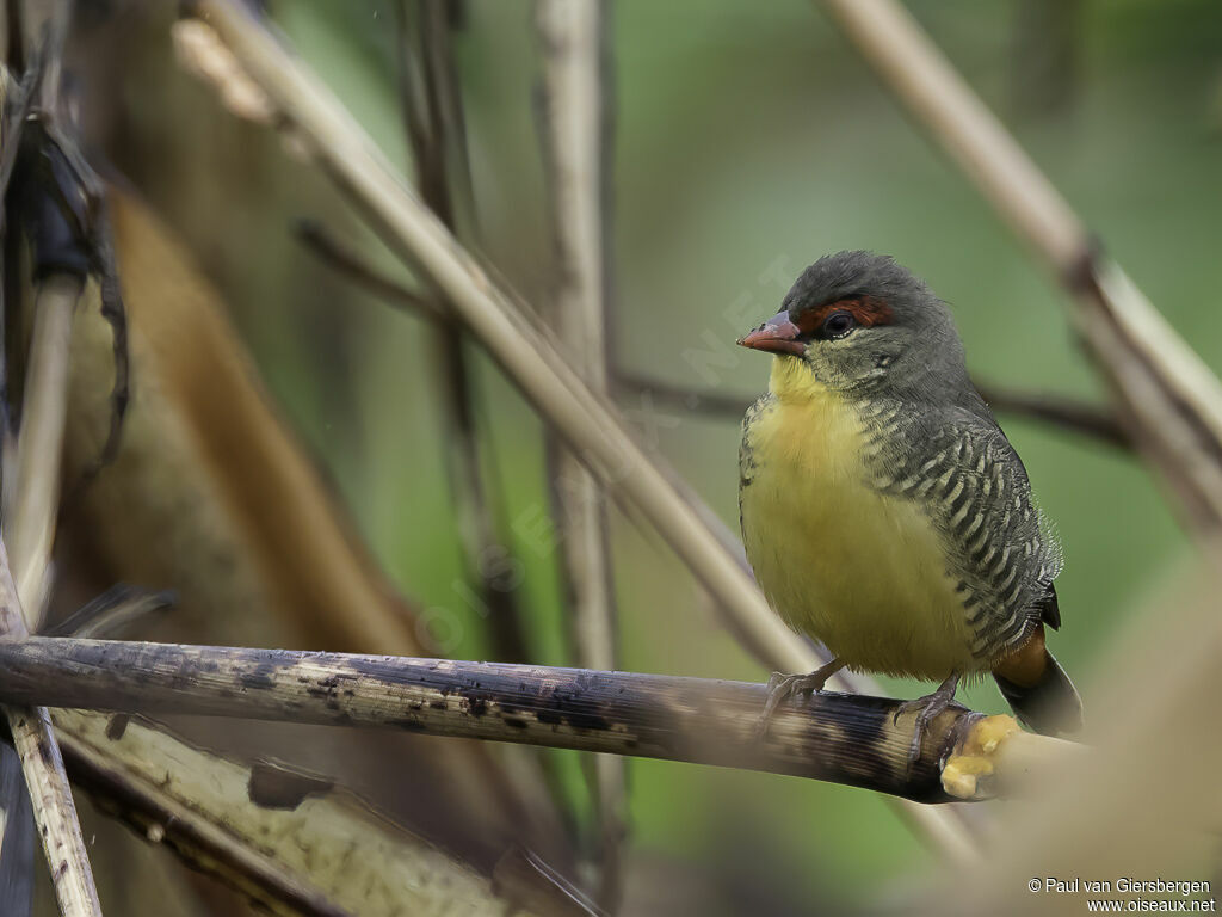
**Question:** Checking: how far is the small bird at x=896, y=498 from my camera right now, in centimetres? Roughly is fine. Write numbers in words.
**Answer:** twenty-seven centimetres

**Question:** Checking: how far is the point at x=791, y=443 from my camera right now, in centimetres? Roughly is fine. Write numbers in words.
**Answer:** twenty-seven centimetres

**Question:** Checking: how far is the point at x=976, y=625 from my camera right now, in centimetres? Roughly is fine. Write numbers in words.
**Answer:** twenty-eight centimetres

